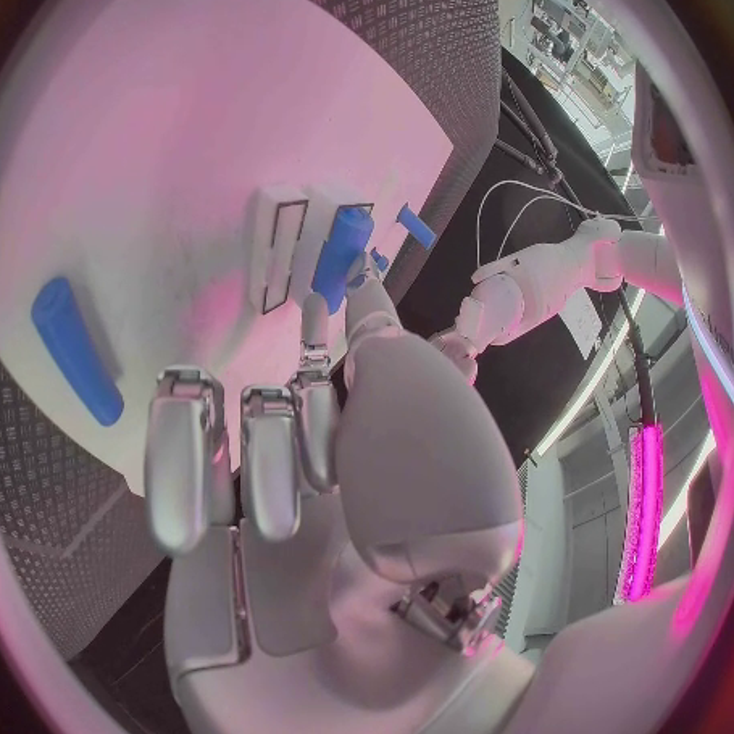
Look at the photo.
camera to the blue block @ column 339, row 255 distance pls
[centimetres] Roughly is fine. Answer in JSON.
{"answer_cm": 12}
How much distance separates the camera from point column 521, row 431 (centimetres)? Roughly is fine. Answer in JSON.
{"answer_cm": 100}
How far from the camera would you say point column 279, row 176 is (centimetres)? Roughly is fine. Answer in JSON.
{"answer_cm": 8}
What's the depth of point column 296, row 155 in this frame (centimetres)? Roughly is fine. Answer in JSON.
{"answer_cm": 8}
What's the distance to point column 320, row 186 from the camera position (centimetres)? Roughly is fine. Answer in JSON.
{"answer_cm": 10}
